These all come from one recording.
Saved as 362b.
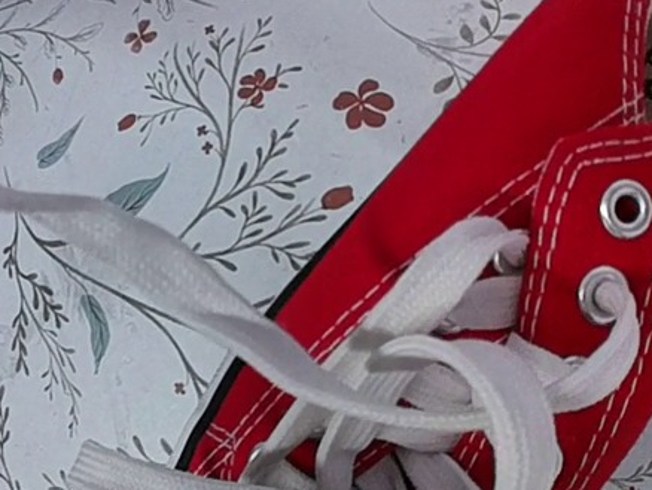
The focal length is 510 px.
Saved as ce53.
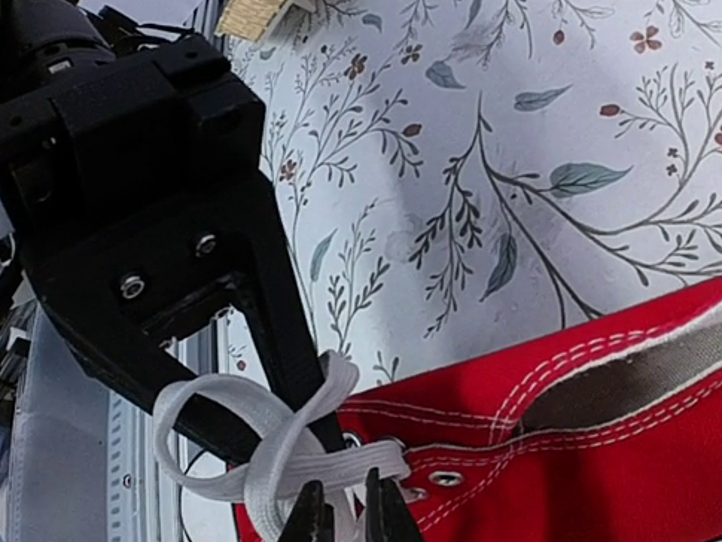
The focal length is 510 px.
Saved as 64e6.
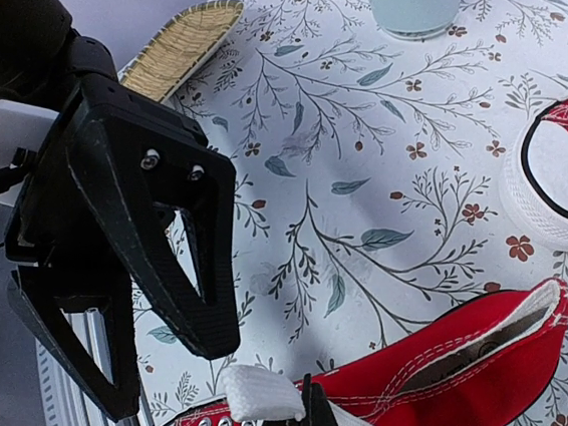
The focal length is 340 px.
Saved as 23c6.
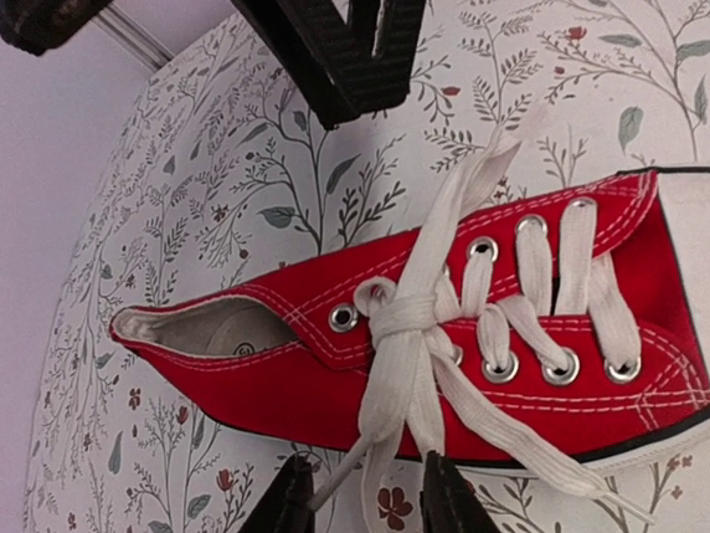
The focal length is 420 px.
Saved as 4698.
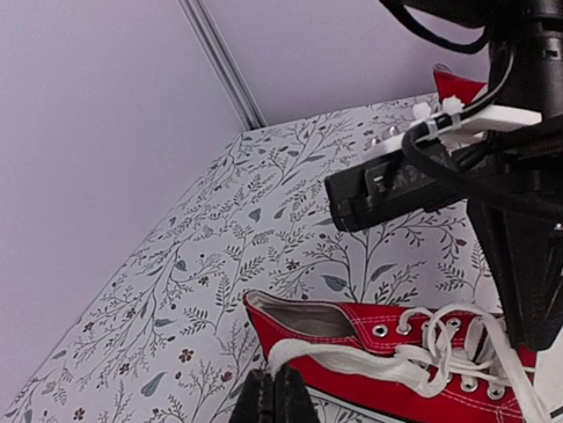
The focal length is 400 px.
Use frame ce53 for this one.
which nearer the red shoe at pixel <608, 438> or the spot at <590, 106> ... the red shoe at pixel <608, 438>
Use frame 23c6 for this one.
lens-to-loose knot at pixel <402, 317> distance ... 10.6 cm
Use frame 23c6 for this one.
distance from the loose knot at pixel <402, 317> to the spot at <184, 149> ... 33.4 cm
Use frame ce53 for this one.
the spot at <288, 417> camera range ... 10.7 cm
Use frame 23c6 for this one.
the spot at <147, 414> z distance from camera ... 24.2 cm
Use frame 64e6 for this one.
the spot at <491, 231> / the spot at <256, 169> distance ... 17.7 cm
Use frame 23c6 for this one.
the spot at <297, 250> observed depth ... 22.5 cm
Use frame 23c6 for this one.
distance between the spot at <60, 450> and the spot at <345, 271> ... 35.0 cm
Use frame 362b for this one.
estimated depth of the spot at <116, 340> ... 15.5 cm
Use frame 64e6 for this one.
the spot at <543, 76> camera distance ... 19.2 cm
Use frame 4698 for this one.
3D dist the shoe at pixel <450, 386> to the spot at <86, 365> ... 39.8 cm
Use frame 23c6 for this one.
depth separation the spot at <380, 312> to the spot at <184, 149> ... 25.4 cm
